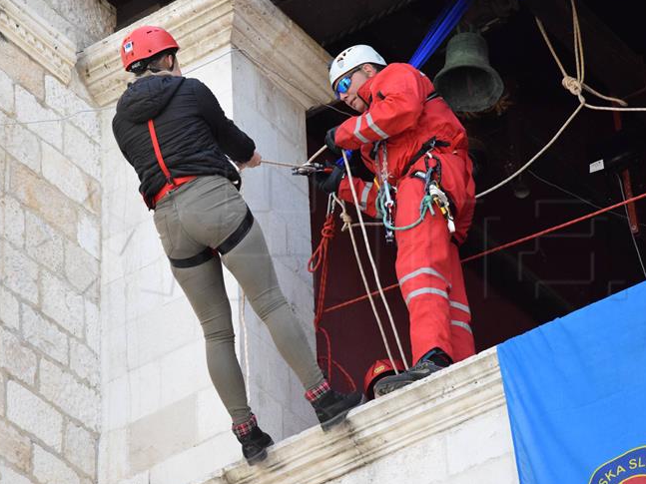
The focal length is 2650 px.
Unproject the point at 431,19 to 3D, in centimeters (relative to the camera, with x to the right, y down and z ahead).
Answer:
(60, -123, 1455)

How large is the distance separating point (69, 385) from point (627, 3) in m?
4.15

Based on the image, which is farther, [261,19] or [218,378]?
[261,19]

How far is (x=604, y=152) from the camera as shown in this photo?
1423cm

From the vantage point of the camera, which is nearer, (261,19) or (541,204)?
(261,19)

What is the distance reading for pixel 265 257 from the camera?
1071 centimetres

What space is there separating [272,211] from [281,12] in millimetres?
1118

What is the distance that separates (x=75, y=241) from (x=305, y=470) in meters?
2.68

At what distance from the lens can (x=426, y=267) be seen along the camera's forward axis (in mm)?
11151

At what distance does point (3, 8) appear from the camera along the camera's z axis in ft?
41.9

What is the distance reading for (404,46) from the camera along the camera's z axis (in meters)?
14.6

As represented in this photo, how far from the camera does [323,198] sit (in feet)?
52.4

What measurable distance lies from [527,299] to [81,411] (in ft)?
19.2

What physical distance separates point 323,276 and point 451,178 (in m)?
1.15

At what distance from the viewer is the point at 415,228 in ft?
37.2

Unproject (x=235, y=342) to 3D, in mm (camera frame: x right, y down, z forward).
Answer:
(-392, 450, 11802)

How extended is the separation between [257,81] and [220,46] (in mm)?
260

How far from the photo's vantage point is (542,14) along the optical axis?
13.6 m

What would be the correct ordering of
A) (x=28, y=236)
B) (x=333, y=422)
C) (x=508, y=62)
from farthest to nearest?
(x=508, y=62) → (x=28, y=236) → (x=333, y=422)

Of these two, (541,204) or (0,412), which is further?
(541,204)

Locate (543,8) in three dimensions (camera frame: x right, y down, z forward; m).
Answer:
(1.13, -1.20, 13.58)

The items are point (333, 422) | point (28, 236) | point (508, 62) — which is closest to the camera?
point (333, 422)

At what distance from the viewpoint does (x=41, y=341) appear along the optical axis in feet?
39.4
